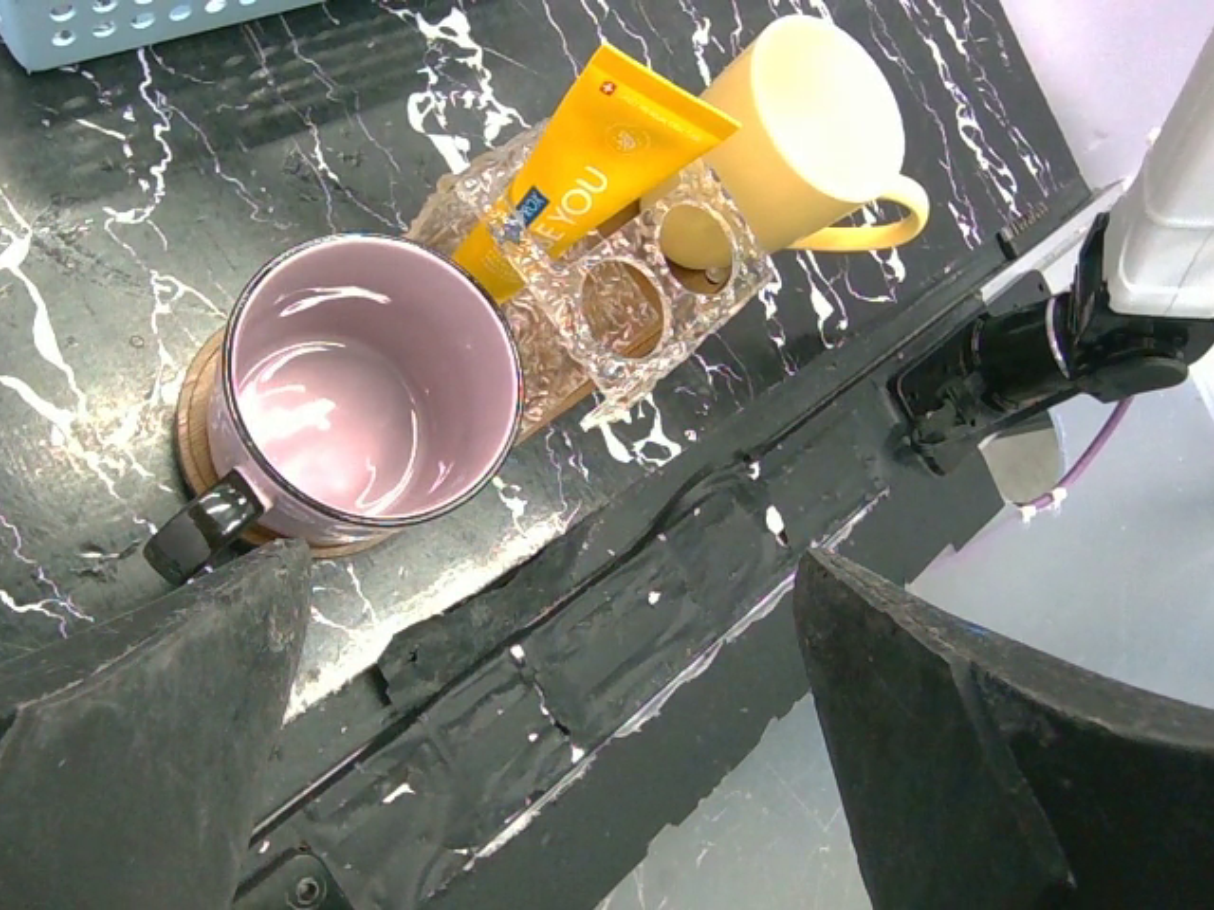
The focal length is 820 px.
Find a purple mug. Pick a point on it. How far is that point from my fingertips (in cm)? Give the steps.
Where the fingertips would meet: pixel (548, 561), depth: about 14.9 cm
Purple mug: pixel (367, 389), depth: about 31.1 cm
Ahead = object depth - fingertip depth = 31.1 - 14.9 = 16.2 cm
Right of the fingertips: about -7.1 cm
Down from the fingertips: about -4.6 cm
Total distance = sqrt(ahead^2 + right^2 + down^2) = sqrt(16.2^2 + (-7.1)^2 + (-4.6)^2) = 18.3 cm
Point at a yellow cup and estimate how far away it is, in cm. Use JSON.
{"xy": [809, 162], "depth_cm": 31.6}
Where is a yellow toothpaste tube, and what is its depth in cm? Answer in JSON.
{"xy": [628, 131], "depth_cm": 23.7}
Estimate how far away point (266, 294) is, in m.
0.232
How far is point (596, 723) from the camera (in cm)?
38.0
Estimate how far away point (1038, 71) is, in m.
0.669
